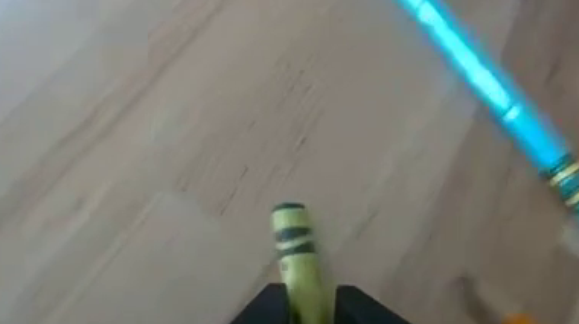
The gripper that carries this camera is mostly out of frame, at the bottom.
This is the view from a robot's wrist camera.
How far is the yellow-green pencil at pixel (302,291) from the end of the gripper fingers, in cm? -> 0.6
